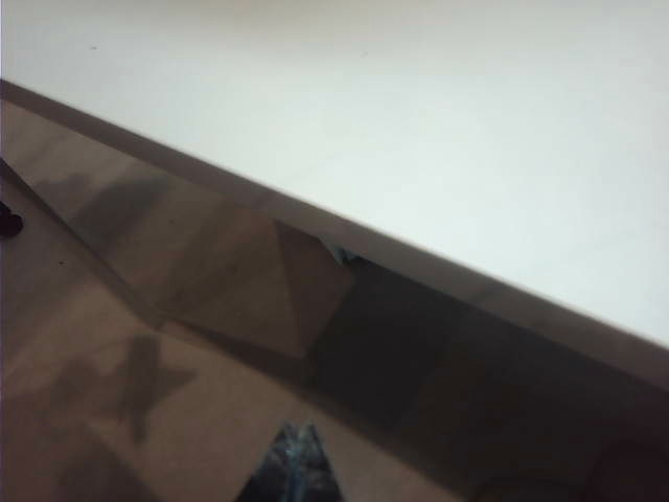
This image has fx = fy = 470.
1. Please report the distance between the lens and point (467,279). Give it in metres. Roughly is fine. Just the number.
0.16
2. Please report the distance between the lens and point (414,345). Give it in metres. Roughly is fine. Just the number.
0.97
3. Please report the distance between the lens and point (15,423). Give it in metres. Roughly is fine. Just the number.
1.04
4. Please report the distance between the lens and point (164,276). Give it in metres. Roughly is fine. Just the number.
1.19
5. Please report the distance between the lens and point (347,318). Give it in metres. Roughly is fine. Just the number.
1.03
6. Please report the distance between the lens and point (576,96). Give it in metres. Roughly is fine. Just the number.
0.20
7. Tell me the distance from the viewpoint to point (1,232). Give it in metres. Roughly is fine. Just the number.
1.36
